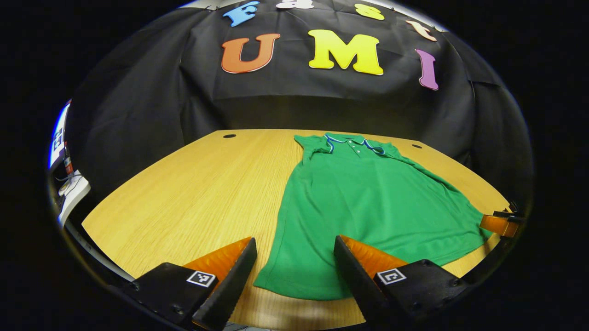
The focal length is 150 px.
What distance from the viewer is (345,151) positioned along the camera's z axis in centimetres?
40.4

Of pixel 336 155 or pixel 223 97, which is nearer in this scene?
pixel 336 155

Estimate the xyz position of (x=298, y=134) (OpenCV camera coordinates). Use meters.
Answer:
(0.024, -0.153, 0.575)

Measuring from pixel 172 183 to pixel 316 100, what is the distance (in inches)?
24.70

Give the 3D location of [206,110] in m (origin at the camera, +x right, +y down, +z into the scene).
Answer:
(-0.449, -0.340, 0.616)

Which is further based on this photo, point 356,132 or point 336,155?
point 356,132

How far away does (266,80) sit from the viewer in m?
0.54

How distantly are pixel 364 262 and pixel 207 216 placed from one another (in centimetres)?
20.9

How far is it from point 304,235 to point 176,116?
84.5 cm

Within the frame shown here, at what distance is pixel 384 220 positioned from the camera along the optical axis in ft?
0.56

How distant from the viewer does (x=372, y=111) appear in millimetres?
580

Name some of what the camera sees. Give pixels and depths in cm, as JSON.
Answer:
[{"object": "wooden table", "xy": [193, 193], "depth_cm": 22.8}, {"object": "green polo shirt", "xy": [368, 202], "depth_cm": 21.1}]

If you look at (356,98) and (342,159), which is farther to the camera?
(356,98)

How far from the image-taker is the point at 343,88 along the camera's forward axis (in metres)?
0.54

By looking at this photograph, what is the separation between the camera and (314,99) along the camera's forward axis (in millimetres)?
580

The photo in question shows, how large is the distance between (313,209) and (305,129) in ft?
1.73

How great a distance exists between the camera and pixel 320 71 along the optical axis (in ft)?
1.68

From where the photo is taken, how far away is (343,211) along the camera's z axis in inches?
7.89
